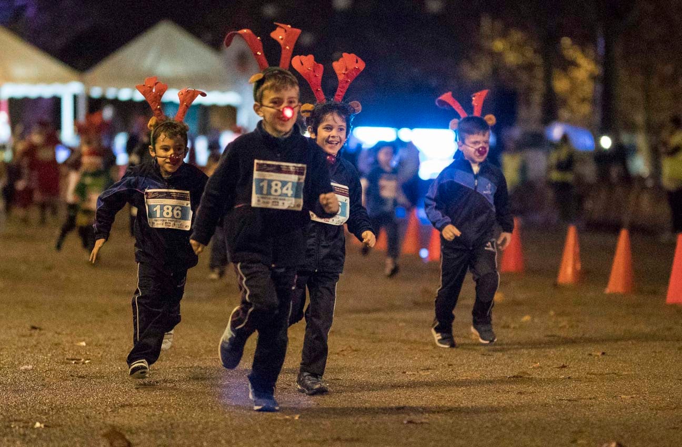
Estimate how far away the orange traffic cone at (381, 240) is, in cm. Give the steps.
Edge pixels: (382, 227), (381, 251)
Real size ≈ 39.5 cm
Apparent size = sqrt((382 - 381)^2 + (251 - 227)^2) = 24 px
Focal length ≈ 1080 px
Distance = focal length * real size / apparent size = 1080 * 39.5 / 24 = 1777.5 cm
